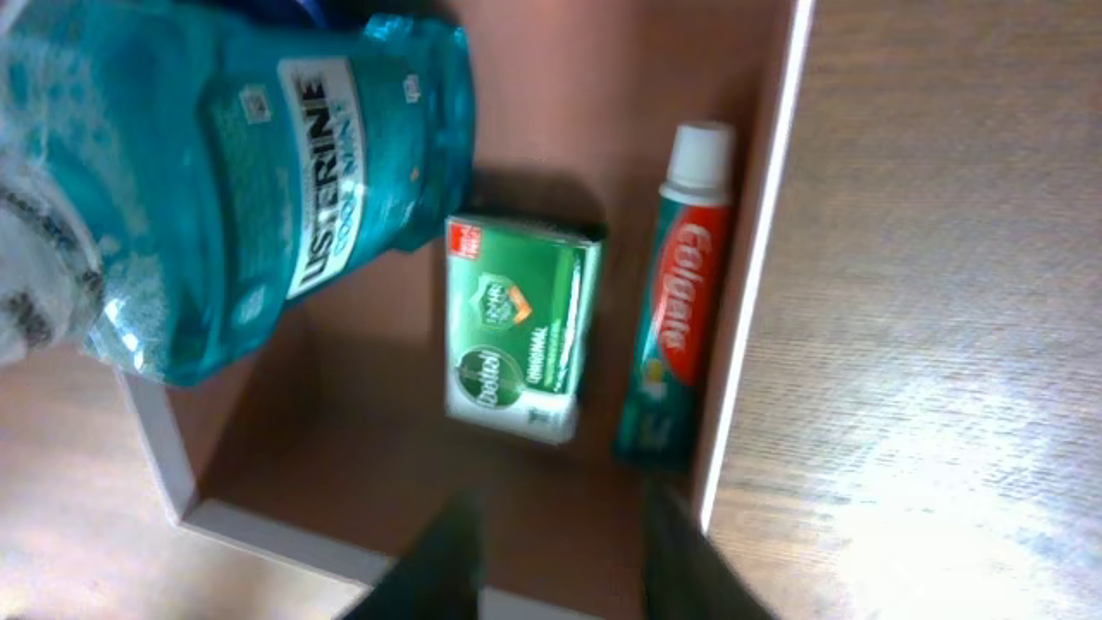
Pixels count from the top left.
If the image centre were the origin and the x-axis pointed left, would the teal Listerine mouthwash bottle at <235, 154>'s x value be positive or negative?
Answer:
Positive
Which side of the green packet at <522, 260>, left or right in the camera view, faces away from the teal Listerine mouthwash bottle at <235, 154>?
Answer:
Right
